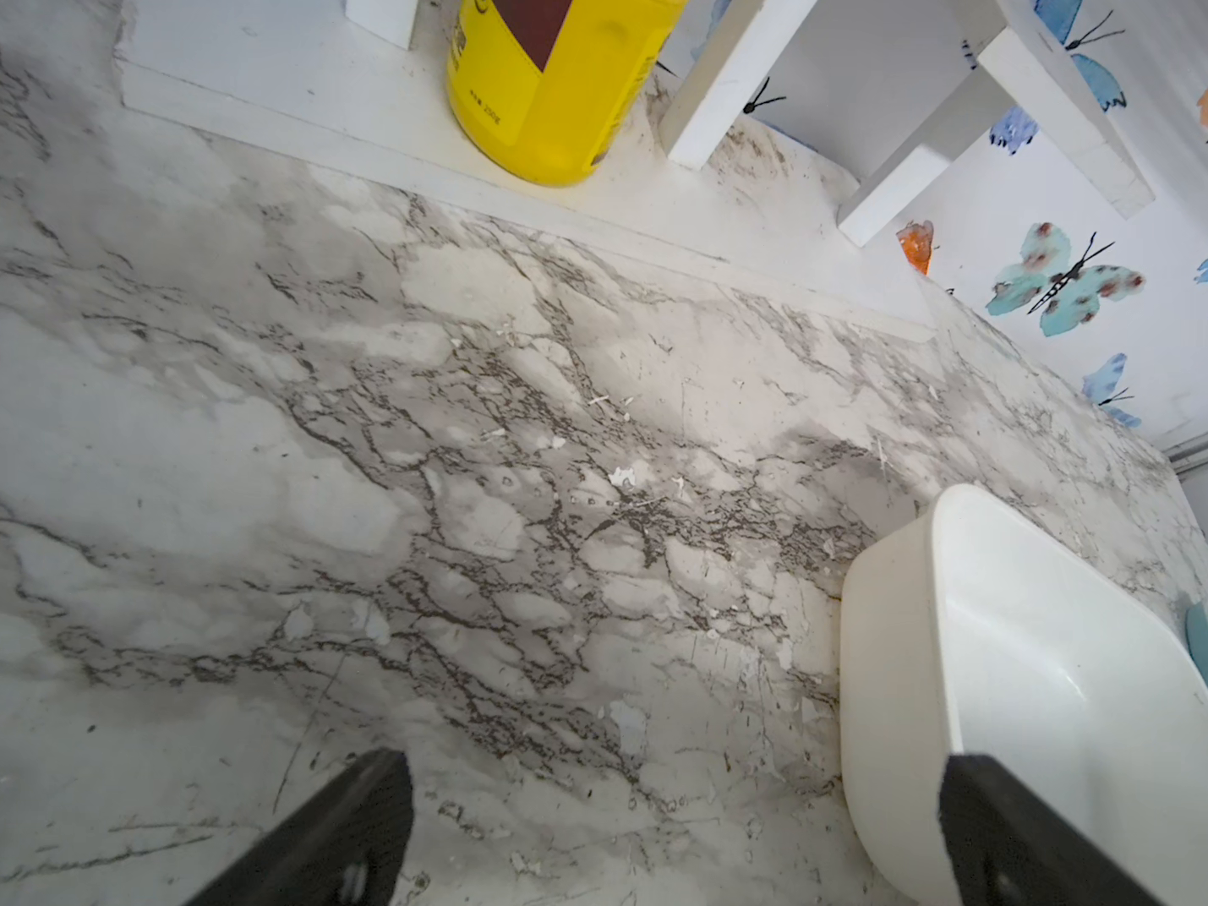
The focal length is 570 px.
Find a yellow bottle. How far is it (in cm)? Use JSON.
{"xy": [568, 13], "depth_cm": 19.3}
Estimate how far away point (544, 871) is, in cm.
16.4
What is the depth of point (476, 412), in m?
0.211
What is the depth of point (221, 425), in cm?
16.4
